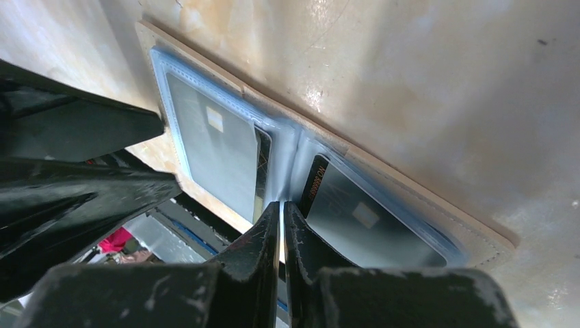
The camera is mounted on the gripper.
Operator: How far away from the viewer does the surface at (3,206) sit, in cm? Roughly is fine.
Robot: Estimated at 10 cm.
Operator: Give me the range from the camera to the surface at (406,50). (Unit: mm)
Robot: I'd say 69 mm.
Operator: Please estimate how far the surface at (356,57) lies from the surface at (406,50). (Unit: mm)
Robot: ~13 mm
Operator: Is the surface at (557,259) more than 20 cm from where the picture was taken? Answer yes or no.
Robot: No
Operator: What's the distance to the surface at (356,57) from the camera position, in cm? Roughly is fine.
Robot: About 8 cm.
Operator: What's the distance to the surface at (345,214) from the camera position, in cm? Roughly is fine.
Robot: Maybe 12 cm.
